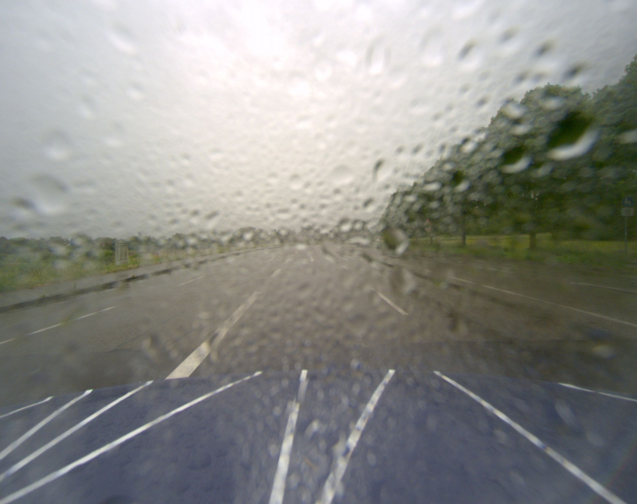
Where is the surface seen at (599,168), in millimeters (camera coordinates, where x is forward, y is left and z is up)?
(16240, -16810, 5018)

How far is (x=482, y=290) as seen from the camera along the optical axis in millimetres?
8035

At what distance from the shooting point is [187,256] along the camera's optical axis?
22520mm

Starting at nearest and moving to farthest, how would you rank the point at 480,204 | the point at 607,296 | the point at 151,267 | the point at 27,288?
the point at 607,296, the point at 27,288, the point at 151,267, the point at 480,204

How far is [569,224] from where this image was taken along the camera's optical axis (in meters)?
51.1

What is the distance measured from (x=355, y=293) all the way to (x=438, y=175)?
87.5ft

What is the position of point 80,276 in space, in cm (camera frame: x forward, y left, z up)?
(1139, 1101, -116)

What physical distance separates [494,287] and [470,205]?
2171cm

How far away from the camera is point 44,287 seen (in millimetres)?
9537

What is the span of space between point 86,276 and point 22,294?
10.1 ft

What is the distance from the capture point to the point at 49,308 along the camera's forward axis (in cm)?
757

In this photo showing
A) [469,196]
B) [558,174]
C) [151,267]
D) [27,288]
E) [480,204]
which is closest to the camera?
[27,288]

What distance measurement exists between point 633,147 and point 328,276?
14.1m

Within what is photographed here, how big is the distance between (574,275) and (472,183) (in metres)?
11.6

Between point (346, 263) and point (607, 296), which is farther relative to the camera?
point (346, 263)

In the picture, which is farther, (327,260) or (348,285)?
(327,260)

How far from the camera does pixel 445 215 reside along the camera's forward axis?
119ft

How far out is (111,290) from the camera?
9997 millimetres

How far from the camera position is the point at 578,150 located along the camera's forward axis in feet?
44.4

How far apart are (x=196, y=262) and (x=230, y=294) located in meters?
12.2

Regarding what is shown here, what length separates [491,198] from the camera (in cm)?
2265

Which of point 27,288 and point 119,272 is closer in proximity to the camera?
point 27,288

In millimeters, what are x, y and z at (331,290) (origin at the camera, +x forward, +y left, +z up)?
(8367, -392, -1229)
